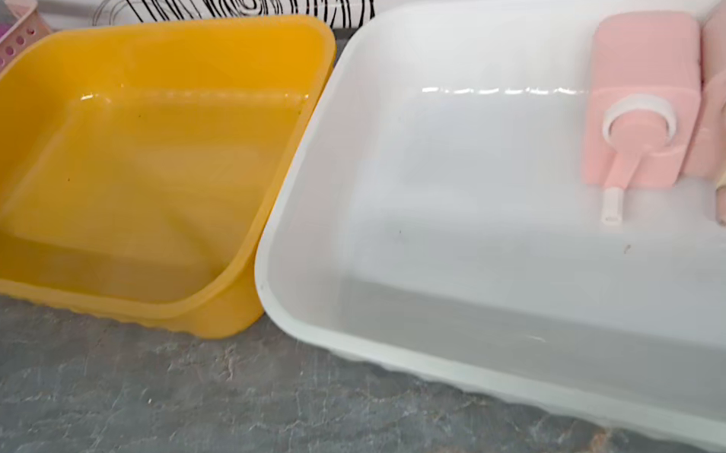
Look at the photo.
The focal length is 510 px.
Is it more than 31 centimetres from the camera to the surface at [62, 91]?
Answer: yes
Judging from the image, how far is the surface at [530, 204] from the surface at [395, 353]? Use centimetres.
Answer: Measured in 3D, the distance from the surface at [530, 204] to the surface at [395, 353] is 15.3 centimetres.
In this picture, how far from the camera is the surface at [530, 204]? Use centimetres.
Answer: The camera is separated from the surface at [530, 204] by 33.3 centimetres.
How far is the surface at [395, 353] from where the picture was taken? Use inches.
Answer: Looking through the camera, the surface at [395, 353] is about 9.2 inches away.
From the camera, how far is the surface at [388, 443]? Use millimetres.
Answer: From the viewpoint of this photo, the surface at [388, 443] is 285 millimetres away.
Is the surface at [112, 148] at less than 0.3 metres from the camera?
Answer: no
